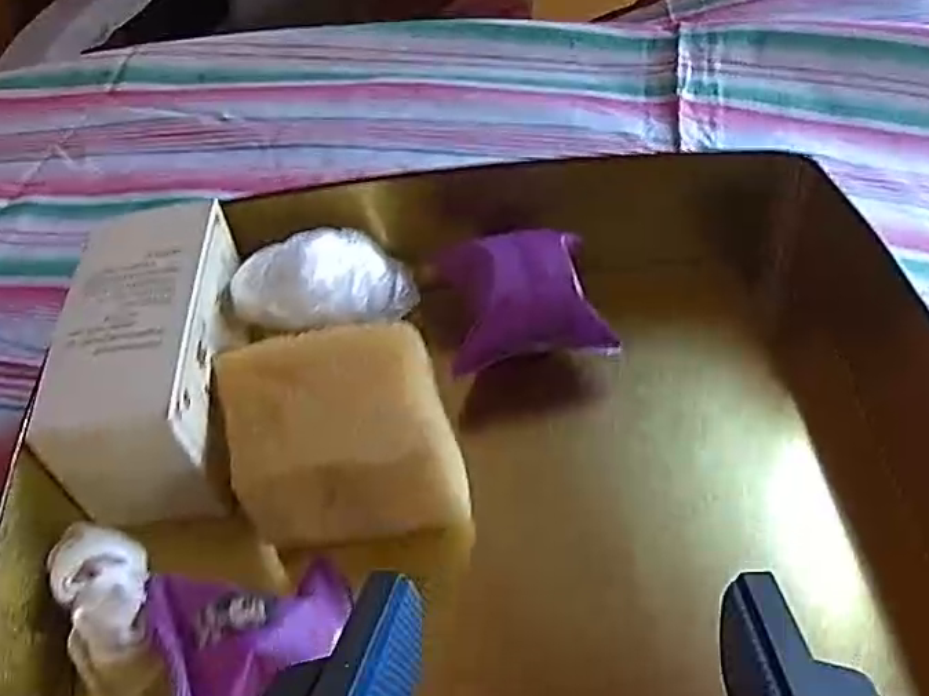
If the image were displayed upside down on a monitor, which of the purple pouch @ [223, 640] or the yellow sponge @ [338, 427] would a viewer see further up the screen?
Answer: the purple pouch
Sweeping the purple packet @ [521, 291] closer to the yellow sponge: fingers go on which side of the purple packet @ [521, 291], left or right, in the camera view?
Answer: right
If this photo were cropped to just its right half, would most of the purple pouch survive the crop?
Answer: no
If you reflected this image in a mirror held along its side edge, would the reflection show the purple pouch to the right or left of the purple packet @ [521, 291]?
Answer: right
